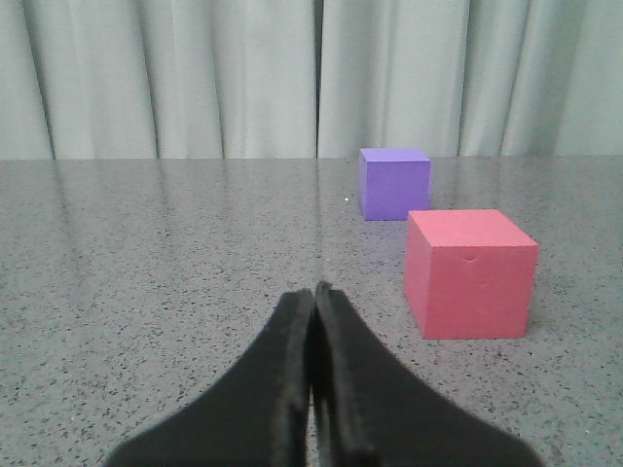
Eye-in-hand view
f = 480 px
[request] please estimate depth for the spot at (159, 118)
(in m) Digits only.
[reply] 0.704
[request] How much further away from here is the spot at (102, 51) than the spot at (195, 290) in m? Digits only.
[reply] 0.305
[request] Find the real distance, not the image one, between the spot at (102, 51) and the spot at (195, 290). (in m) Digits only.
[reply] 0.455
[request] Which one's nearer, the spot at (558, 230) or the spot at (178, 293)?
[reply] spot at (178, 293)
